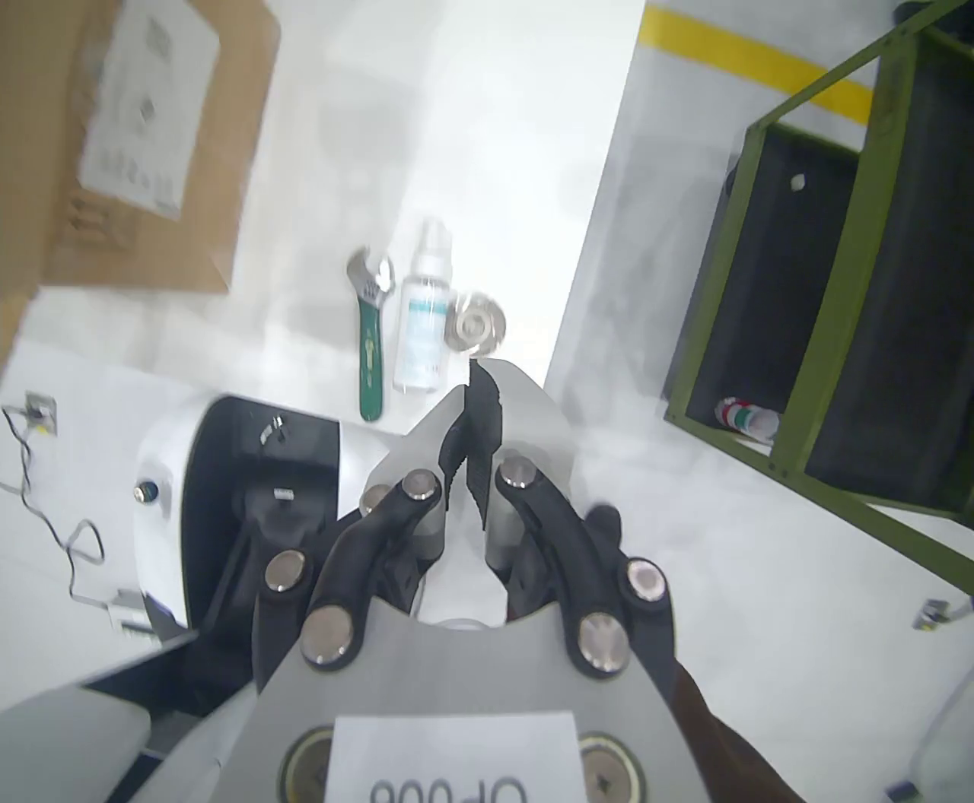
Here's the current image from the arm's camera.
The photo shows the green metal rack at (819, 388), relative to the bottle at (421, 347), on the right.
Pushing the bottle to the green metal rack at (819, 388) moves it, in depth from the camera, farther
